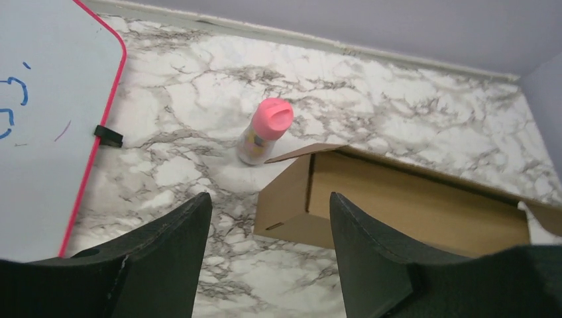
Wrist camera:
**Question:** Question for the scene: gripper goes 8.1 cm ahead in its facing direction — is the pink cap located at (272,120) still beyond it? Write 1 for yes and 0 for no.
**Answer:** 1

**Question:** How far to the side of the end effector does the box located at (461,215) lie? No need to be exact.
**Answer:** Right 18 cm.

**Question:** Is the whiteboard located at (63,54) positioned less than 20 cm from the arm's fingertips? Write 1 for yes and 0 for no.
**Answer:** 0

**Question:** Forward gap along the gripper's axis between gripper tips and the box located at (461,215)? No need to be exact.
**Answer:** 6 cm.

